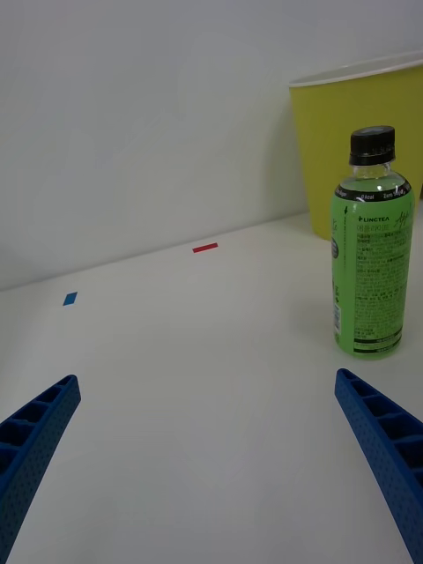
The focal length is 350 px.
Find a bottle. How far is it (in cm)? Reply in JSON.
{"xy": [371, 247], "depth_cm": 27.0}
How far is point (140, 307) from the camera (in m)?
0.509
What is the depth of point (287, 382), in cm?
33.1
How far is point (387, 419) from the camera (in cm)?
10.9
